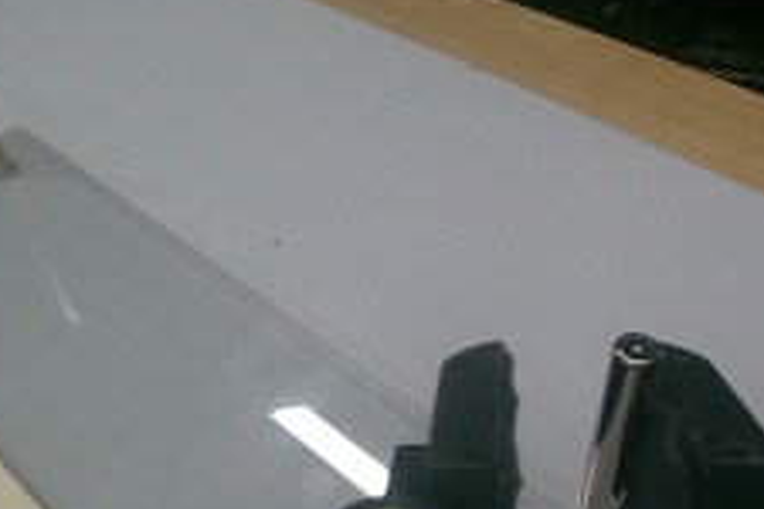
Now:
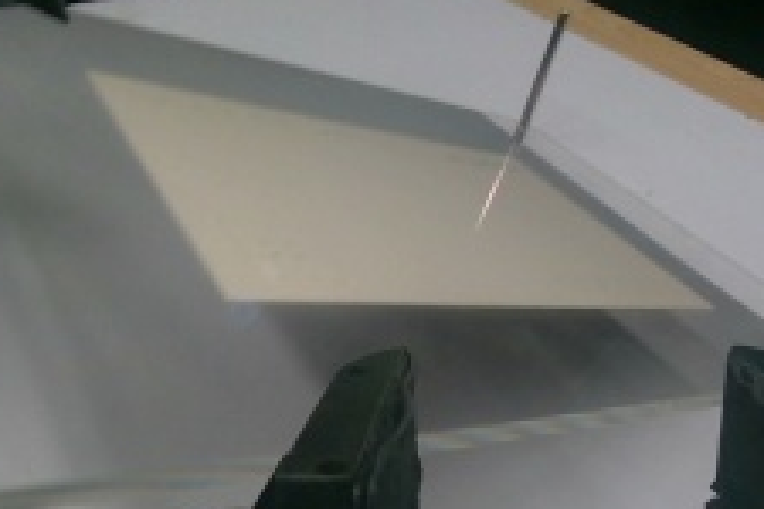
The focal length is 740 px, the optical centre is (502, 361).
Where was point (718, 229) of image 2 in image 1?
[394, 301]
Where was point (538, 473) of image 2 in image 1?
out of view
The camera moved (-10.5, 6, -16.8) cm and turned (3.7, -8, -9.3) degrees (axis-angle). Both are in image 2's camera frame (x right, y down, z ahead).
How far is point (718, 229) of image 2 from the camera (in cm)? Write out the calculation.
Same point in image 1: (394, 301)
Lens distortion: small
With the camera's turn undone = (394, 301) rotated by (-3.7, 8, 9.3) degrees = (505, 341)
Parallax in x = 505 - 718 = -213 px
Pixels from centre = 505 - 502 = 3 px
Depth = (focal length · move right - pixels from centre · move ahead) / parallax = (740 · (-10.5) - 3 · (-16.8)) / (-213) = (-7770 - (-50.4)) / (-213) = -7719.6 / (-213) = 36.2 cm
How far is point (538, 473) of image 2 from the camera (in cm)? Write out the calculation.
Same point in image 1: out of view, so can't triangulate
Depth by eye ≈ 24.7 cm
